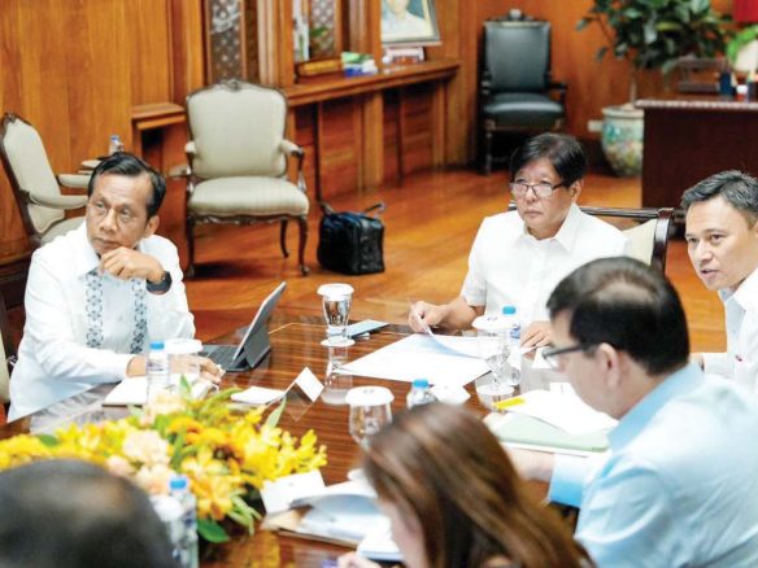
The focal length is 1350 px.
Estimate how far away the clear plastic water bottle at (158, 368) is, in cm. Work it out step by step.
Endpoints: (154, 341), (154, 401)
Real size ≈ 12.5 cm
Apparent size = 401 - 341 = 60 px
Distance = focal length × real size / apparent size = 1350 × 12.5 / 60 = 281.2 cm
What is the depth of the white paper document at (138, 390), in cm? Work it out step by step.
Endpoints: (107, 394), (212, 388)
Real size ≈ 22.9 cm
Apparent size = √((212 - 107)² + (394 - 388)²) = 105 px
Distance = focal length × real size / apparent size = 1350 × 22.9 / 105 = 294.4 cm
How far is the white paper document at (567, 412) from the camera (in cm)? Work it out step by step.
Endpoints: (522, 394), (613, 426)
Real size ≈ 20.3 cm
Apparent size = √((613 - 522)² + (426 - 394)²) = 96 px
Distance = focal length × real size / apparent size = 1350 × 20.3 / 96 = 285.5 cm
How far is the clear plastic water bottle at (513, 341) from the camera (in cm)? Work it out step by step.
Endpoints: (508, 304), (519, 385)
Real size ≈ 19.9 cm
Apparent size = √((519 - 508)² + (385 - 304)²) = 82 px
Distance = focal length × real size / apparent size = 1350 × 19.9 / 82 = 327.6 cm
